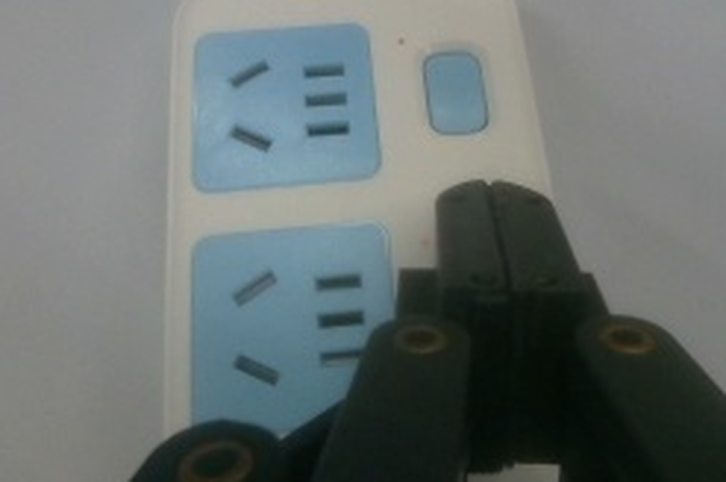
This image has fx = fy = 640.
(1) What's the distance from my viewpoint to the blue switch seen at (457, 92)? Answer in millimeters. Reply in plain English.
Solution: In camera coordinates, the blue switch seen at (457, 92) has a depth of 126 mm.
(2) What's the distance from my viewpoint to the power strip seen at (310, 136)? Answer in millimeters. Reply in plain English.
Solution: In camera coordinates, the power strip seen at (310, 136) has a depth of 120 mm.
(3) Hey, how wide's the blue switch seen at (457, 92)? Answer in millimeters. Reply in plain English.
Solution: The width across the blue switch seen at (457, 92) works out to 11 mm.
